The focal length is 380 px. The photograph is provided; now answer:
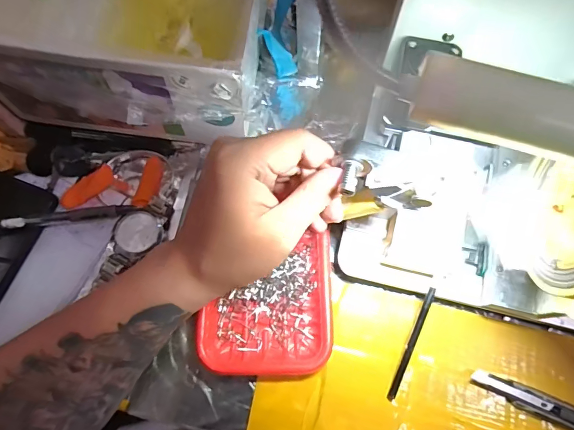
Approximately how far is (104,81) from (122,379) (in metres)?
0.214

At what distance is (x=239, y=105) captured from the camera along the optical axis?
29.3cm

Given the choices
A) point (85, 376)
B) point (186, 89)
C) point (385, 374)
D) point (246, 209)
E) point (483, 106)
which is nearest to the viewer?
point (483, 106)

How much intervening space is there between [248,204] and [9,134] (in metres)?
0.316

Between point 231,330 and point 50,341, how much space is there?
4.94 inches

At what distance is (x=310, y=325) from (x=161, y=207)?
0.167 meters

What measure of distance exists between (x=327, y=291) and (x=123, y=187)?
8.99 inches

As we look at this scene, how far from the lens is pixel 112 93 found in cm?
30.0

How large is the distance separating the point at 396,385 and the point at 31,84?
36.5cm

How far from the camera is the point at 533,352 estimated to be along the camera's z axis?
0.316 m

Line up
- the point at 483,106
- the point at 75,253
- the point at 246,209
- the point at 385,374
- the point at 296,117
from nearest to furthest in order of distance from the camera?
1. the point at 483,106
2. the point at 246,209
3. the point at 385,374
4. the point at 75,253
5. the point at 296,117

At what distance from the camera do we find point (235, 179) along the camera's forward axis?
0.697ft

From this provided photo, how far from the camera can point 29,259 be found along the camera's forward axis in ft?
1.121

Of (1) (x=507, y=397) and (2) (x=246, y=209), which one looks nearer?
(2) (x=246, y=209)

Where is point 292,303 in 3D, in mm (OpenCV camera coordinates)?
(5, 73, 317)

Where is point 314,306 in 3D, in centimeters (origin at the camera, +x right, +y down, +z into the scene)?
(2.2, 7.5, 31.3)

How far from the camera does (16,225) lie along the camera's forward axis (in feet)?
1.081

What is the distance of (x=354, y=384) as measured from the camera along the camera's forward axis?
301 millimetres

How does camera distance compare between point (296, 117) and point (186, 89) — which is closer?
point (186, 89)

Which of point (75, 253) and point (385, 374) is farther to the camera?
point (75, 253)

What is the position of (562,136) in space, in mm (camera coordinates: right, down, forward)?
(88, -25, 123)

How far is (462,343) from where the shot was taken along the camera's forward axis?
1.021ft

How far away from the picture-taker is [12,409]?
242 mm
